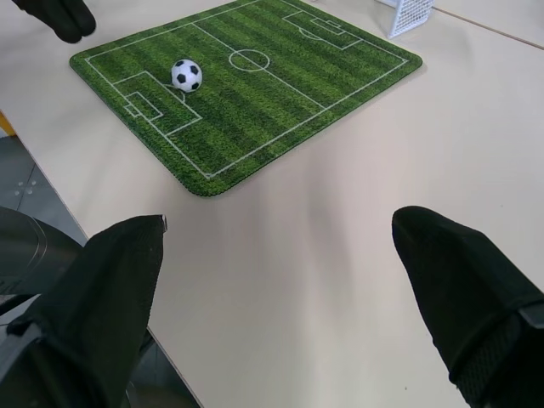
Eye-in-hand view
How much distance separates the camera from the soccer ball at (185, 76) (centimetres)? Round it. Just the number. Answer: 25
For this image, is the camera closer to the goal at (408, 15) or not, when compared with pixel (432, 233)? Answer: No.
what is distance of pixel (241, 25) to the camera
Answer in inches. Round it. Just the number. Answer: 13
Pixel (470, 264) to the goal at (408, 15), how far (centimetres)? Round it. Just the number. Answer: 34
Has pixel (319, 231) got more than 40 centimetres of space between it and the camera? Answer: No.
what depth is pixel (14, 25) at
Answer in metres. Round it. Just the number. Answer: 0.33
